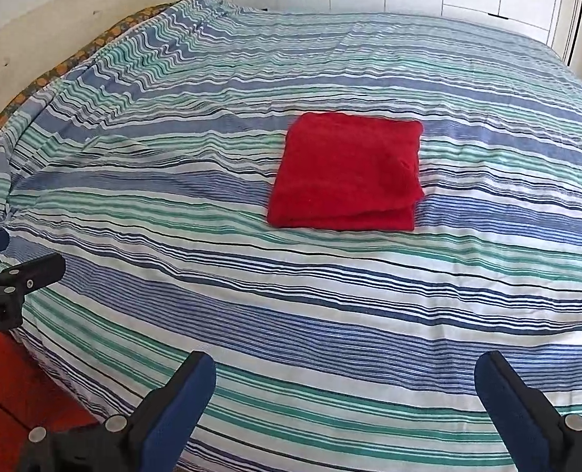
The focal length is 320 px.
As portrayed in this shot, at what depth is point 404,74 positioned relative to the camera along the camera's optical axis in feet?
2.12

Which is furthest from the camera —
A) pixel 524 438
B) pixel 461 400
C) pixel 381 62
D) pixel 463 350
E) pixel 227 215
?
pixel 381 62

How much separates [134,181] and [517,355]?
58.7 cm

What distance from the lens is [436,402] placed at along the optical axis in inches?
8.14

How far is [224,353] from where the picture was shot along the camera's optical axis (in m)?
0.27

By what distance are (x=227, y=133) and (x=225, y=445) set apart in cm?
49.6

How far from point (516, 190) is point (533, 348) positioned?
234 mm

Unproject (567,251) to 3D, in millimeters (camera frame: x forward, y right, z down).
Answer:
(277, 321, 11)

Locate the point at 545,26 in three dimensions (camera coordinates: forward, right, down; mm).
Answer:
(1364, 1665, -1556)

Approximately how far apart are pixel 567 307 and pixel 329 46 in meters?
0.94

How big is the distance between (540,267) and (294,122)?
1.369ft

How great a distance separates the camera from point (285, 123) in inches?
21.50

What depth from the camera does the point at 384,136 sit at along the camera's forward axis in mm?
448

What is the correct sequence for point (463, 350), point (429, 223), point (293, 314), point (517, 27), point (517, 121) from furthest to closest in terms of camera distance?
point (517, 27), point (517, 121), point (429, 223), point (293, 314), point (463, 350)

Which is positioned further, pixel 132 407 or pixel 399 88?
pixel 399 88

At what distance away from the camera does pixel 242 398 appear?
9.45 inches

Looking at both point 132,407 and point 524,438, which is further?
point 132,407

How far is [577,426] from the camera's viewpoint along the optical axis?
45 millimetres

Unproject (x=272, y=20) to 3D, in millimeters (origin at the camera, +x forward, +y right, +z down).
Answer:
(1293, -129, -1029)

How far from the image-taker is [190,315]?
30.5cm

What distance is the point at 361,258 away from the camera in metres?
0.32

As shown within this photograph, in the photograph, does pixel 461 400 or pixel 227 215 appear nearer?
pixel 461 400

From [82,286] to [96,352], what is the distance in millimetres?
108
